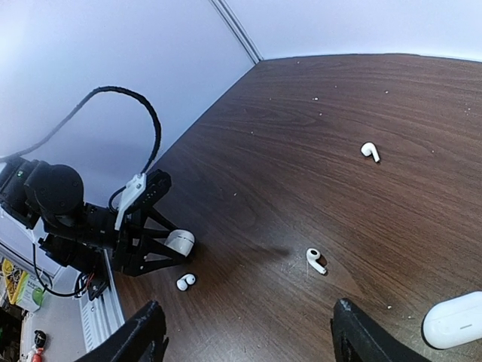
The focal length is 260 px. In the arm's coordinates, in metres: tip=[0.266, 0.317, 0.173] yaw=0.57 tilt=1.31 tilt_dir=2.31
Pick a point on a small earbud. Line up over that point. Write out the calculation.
Small earbud: at (369, 148)
Going straight down, the gripper lands at: (342, 353)
Error right in the picture ≈ 0.098 m
Error up in the picture ≈ 0.220 m
Picture right, in the arm's axes = (cos(yaw), sin(yaw)) = (cos(0.57), sin(0.57)) = (0.842, 0.540)
Picture up, in the arm's axes = (-sin(yaw), cos(yaw)) = (-0.540, 0.842)
Move = error right × picture right + error up × picture up = 0.098 × (0.842, 0.540) + 0.220 × (-0.540, 0.842) = (-0.036, 0.238) m
New position = tip + move = (0.266, 0.317) + (-0.036, 0.238) = (0.230, 0.555) m
Length of the move = √((-0.036)² + 0.238²) = 0.241 m
Lined up before moving (within 0.02 m)? 0.241 ≥ 0.02, so no
